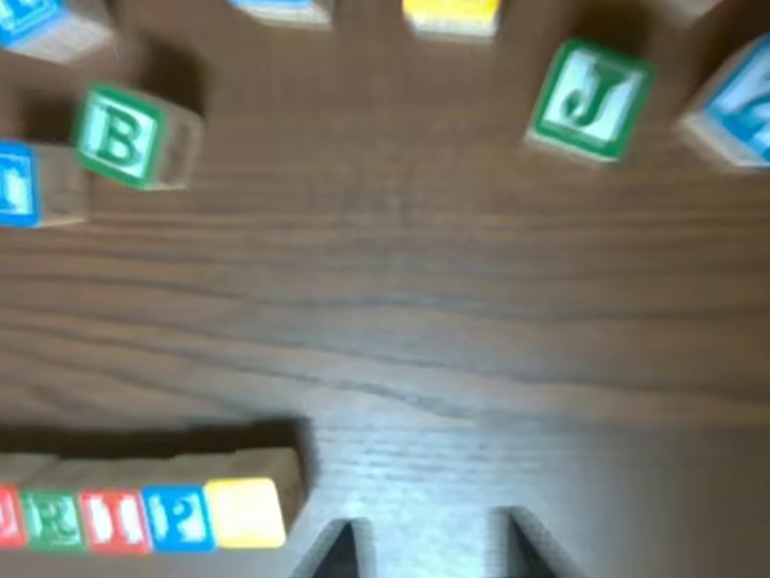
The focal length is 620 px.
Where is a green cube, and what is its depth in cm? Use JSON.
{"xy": [597, 82], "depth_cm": 19.2}
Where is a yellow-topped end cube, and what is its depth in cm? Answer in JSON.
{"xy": [242, 499], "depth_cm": 25.2}
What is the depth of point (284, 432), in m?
0.275
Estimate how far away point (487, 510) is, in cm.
27.1
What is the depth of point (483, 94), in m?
0.227
